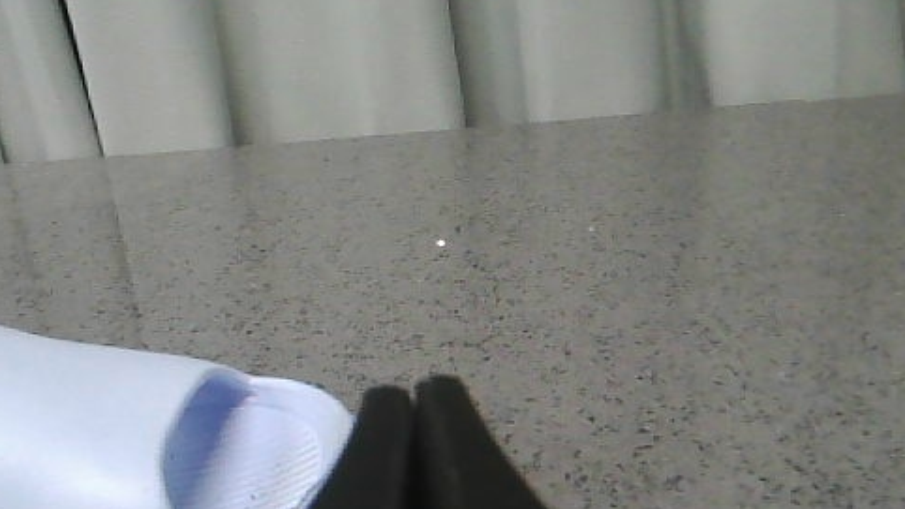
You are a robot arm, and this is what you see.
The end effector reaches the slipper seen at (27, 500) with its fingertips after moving 9.2 cm left, 7.4 cm down and 8.4 cm forward.
